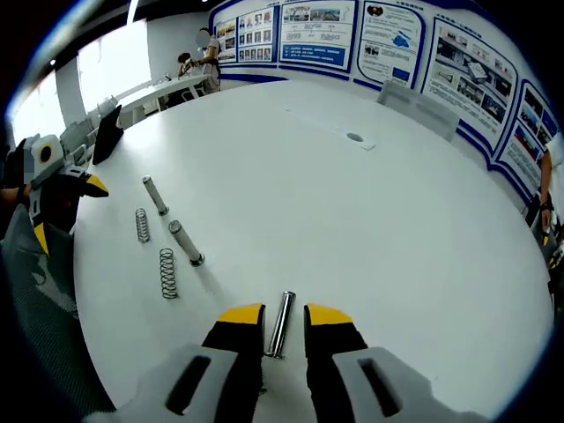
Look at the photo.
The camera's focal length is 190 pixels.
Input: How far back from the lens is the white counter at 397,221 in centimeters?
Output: 22 centimetres
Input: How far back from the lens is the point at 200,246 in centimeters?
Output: 18 centimetres
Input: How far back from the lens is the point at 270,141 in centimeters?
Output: 33 centimetres
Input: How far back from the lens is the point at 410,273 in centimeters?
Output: 17 centimetres
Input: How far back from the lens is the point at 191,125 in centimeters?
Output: 40 centimetres
